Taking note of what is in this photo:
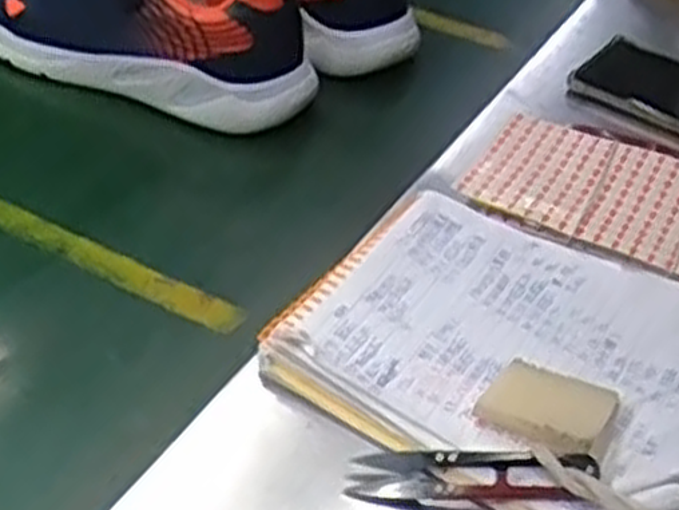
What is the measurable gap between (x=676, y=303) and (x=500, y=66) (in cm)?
31.8

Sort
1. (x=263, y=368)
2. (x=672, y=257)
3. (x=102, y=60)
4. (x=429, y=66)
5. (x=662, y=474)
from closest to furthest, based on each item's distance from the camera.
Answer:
(x=662, y=474)
(x=263, y=368)
(x=672, y=257)
(x=102, y=60)
(x=429, y=66)

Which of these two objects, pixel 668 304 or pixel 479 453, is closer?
pixel 479 453

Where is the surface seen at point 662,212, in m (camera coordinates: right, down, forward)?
(0.177, -0.024, 0.573)

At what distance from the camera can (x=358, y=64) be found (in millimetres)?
720

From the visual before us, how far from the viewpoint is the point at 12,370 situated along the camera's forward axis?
52.0cm

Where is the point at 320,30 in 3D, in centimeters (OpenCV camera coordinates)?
(-1.3, -14.9, 71.0)

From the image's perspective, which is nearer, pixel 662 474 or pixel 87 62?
pixel 662 474

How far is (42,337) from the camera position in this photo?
0.534 m

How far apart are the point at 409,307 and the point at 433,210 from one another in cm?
7.1

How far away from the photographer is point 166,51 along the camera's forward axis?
2.176 ft

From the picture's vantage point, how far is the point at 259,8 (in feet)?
2.089

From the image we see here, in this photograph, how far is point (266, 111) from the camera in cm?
66.8

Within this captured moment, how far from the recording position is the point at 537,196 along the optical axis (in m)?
0.580

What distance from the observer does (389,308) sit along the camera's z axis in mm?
517

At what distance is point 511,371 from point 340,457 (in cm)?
8.6

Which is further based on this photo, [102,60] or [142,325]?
[102,60]

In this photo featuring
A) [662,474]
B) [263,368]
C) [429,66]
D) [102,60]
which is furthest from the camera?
[429,66]

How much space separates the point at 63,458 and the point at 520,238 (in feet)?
0.824

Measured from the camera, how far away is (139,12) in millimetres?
659

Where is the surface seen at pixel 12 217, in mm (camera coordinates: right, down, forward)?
(-183, -21, 614)

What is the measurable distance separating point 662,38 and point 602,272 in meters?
0.351

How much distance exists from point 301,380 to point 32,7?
362 mm
